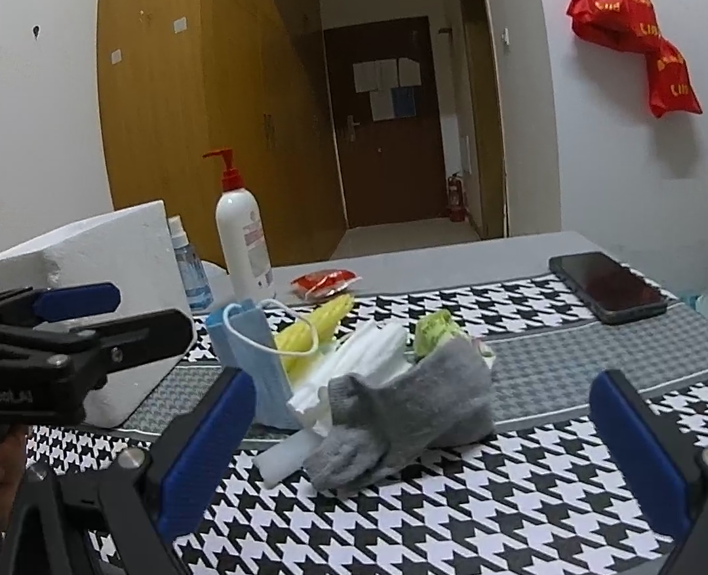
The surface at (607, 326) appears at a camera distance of 30.7 cm.
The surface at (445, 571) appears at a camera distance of 15.2 cm.
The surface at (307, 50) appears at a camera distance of 285.1 cm.
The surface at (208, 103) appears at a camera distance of 139.9 cm.
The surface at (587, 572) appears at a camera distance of 12.6 cm.
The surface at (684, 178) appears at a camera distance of 110.9 cm.
